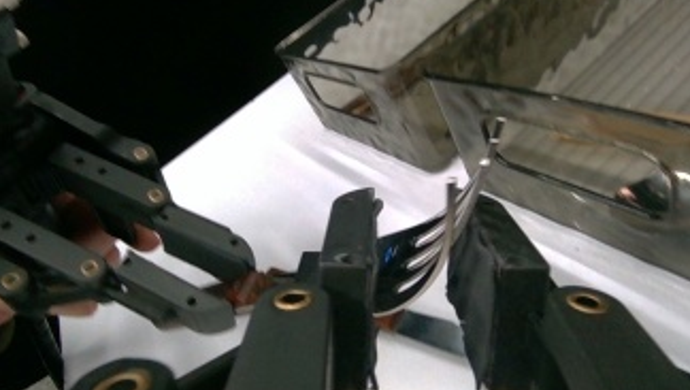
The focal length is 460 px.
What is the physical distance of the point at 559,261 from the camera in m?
0.20

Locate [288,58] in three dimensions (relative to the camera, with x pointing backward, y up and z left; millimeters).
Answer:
(-339, 100, 41)

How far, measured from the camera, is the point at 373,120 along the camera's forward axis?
0.996 ft

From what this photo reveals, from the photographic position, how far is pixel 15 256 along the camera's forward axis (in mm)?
162

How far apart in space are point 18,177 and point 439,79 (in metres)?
0.17

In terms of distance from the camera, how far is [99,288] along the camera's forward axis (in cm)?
15.6

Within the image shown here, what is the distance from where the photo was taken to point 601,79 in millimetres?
273

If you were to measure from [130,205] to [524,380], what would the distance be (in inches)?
6.08

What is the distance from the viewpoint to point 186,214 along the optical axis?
0.18 m

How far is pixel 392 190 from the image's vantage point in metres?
0.29

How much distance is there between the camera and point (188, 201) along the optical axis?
0.43 metres

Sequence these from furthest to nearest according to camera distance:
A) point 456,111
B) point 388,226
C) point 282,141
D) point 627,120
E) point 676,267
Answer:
point 282,141, point 388,226, point 456,111, point 676,267, point 627,120

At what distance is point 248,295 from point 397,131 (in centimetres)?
15.2

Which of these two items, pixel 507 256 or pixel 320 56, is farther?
pixel 320 56

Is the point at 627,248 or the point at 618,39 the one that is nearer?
the point at 627,248

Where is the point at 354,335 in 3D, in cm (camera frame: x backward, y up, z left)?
(-7.6, -2.3, -0.2)

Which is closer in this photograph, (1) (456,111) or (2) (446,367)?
(2) (446,367)

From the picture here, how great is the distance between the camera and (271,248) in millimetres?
314

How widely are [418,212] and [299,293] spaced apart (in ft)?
0.67

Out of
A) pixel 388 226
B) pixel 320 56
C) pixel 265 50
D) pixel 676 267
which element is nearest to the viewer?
pixel 676 267

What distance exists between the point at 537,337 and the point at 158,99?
1074 millimetres

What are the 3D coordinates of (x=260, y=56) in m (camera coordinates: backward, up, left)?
(-1.091, 0.325, 0.196)

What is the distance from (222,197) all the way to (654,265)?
0.32m
